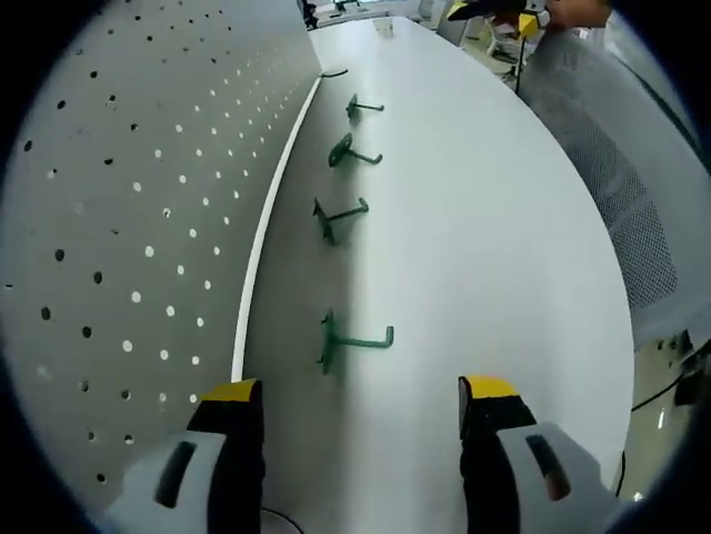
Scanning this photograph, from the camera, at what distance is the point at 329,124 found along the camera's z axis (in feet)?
0.871

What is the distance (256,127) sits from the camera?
184mm

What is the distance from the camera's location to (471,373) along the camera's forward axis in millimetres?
130

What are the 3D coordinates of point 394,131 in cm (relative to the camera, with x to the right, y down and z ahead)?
(4.1, -15.9, 23.2)

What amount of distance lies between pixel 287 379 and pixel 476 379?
0.125m

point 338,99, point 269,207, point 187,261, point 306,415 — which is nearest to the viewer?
point 187,261

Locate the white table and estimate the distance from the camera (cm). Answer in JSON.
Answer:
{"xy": [478, 223], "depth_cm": 16.9}

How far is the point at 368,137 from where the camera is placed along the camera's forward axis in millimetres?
236

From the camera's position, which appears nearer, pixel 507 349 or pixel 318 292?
pixel 507 349

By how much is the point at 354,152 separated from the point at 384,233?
0.104 m

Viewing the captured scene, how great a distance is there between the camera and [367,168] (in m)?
0.215

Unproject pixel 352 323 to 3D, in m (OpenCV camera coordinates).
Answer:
(-0.004, 0.035, 0.159)

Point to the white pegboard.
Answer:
(133, 201)

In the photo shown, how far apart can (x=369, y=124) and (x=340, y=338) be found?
9.66 inches

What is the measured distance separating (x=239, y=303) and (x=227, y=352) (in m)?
0.041

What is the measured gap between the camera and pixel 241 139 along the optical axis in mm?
165

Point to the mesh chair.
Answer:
[622,145]

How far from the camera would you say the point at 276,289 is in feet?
0.597

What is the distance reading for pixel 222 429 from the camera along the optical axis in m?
0.059

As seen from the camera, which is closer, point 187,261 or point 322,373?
point 187,261
